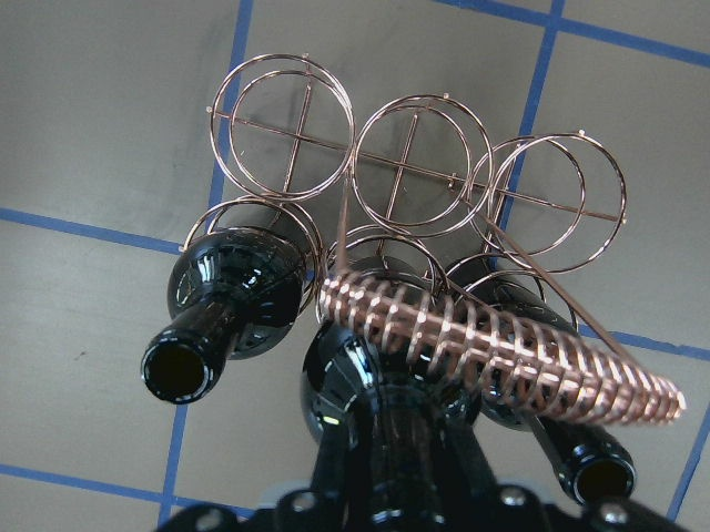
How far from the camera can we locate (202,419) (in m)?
0.46

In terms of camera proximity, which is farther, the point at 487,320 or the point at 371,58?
the point at 371,58

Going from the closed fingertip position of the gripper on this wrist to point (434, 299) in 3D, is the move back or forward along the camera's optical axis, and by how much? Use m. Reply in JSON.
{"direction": "back", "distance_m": 0.027}

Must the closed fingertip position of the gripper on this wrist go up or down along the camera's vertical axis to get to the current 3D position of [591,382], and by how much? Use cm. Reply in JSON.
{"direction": "up", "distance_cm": 3.2}

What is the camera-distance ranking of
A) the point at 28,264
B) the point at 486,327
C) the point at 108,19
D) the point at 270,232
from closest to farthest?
the point at 486,327
the point at 270,232
the point at 108,19
the point at 28,264

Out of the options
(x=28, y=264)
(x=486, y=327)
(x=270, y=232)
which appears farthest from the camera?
(x=28, y=264)

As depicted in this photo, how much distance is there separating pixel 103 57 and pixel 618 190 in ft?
1.40

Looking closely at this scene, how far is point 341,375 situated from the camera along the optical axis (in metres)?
0.19

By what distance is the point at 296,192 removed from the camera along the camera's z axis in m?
0.42

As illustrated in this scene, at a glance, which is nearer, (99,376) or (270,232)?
(270,232)

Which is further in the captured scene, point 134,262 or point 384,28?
point 134,262

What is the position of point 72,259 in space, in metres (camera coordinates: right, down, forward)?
(-0.243, -0.002, 0.430)

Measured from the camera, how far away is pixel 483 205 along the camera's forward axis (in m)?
0.40

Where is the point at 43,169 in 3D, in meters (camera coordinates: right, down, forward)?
(-0.258, -0.076, 0.415)

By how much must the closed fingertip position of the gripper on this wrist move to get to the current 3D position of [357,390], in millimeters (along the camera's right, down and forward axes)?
(-12, -15, 22)

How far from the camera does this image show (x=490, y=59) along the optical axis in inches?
15.80

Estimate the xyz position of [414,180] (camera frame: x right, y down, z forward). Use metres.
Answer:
(0.043, -0.068, 0.419)

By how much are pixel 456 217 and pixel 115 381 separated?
1.084ft

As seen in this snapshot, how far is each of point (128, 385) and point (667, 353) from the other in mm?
480

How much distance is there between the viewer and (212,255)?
26.9 centimetres

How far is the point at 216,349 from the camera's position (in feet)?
0.63

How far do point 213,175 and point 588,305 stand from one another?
0.34m

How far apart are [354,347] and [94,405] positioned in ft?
1.20

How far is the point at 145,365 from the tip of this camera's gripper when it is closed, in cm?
9.5

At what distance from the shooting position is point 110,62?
1.307 ft

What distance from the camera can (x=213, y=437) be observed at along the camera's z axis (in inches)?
18.34

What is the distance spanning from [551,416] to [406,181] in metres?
0.31
